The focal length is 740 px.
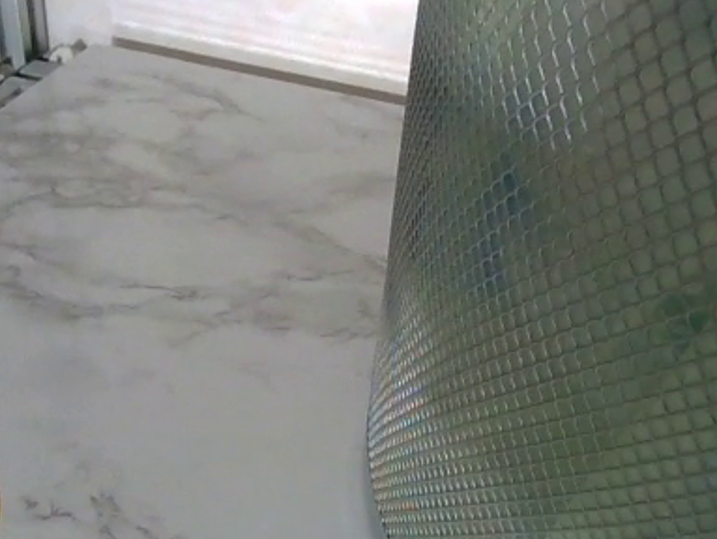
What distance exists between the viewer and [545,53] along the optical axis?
4.13 inches

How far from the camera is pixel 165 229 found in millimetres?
333

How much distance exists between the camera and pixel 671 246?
0.10 m

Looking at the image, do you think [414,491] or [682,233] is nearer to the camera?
[682,233]

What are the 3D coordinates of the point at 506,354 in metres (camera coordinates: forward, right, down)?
(0.132, 0.026, 0.015)

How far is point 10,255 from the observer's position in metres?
0.30

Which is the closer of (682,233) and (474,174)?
(682,233)

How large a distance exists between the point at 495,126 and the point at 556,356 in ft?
0.13

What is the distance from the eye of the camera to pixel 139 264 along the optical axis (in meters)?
0.31

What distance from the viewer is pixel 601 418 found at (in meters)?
0.12

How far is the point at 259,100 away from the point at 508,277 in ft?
1.15

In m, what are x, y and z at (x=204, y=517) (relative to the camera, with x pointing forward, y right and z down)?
(0.222, -0.046, 0.075)

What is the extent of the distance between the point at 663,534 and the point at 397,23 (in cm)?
40.5

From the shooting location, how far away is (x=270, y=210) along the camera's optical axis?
1.165 feet

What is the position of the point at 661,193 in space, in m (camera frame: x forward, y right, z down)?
(0.096, 0.040, -0.010)

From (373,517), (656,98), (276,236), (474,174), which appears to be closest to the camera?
(656,98)

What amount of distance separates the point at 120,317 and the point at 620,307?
8.68 inches

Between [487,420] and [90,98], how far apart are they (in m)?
0.36

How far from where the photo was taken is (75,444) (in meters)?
0.24

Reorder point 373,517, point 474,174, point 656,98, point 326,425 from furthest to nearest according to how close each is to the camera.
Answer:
point 326,425 > point 373,517 > point 474,174 > point 656,98

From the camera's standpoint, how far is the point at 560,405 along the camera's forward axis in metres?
0.12

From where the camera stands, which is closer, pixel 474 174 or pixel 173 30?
pixel 474 174
